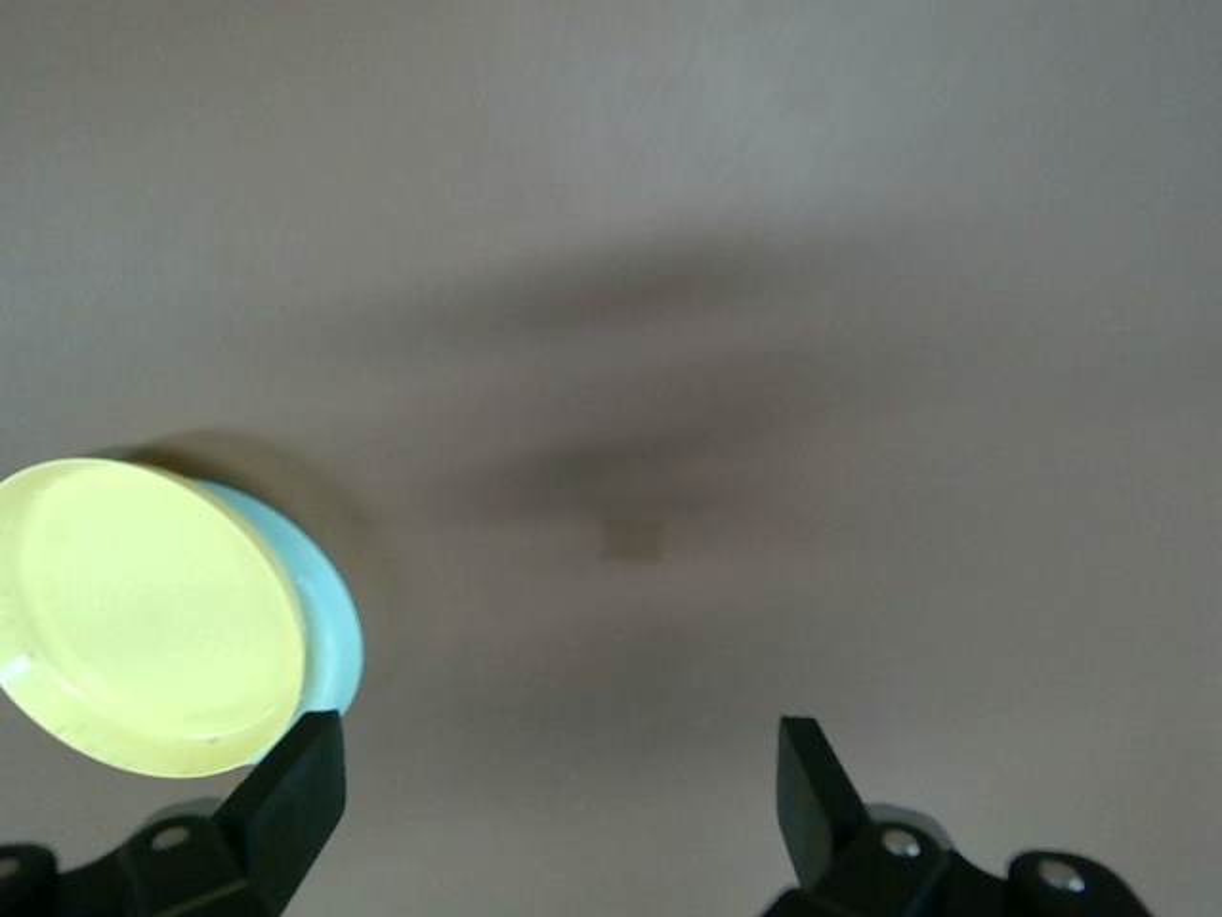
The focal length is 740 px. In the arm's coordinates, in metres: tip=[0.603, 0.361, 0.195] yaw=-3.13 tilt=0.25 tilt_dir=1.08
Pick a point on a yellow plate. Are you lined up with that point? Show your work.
Yellow plate: at (155, 631)
Going straight down, the gripper lands at: (639, 447)
Offset right in the picture ≈ -0.257 m
Offset up in the picture ≈ -0.101 m
Picture right, in the arm's axes = (cos(yaw), sin(yaw)) = (cos(-3.13), sin(-3.13)) = (-1.000, -0.012)
Picture up, in the arm's axes = (-sin(yaw), cos(yaw)) = (0.012, -1.000)
Move = offset right × picture right + offset up × picture up = -0.257 × (-1.000, -0.012) + (-0.101) × (0.012, -1.000) = (0.256, 0.104) m
Target = tip + move = (0.603, 0.361) + (0.256, 0.104) = (0.859, 0.465) m
Length of the move = √(0.256² + 0.104²) = 0.276 m
Lined up (within 0.02 m)? 0.276 ≥ 0.02, so no
